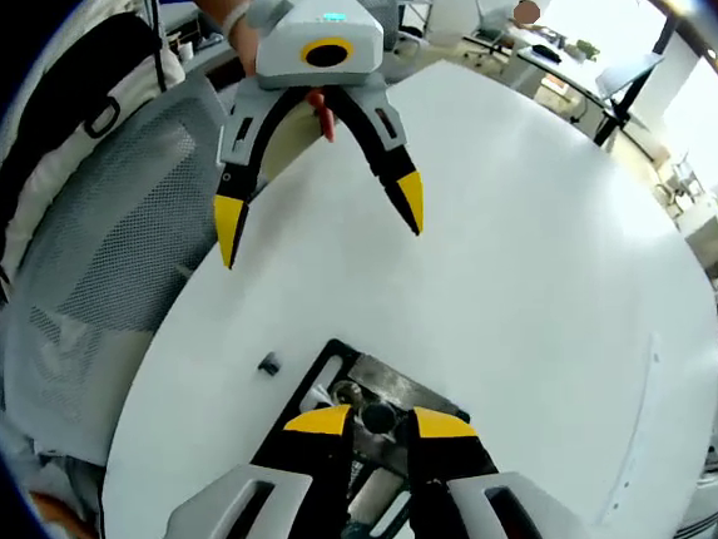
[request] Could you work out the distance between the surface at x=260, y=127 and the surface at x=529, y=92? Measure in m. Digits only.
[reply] 2.780
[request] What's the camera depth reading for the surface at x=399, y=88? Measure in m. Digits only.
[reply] 0.398
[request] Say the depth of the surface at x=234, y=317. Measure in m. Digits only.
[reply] 0.224
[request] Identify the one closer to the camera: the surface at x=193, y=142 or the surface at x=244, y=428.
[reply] surface at x=244, y=428
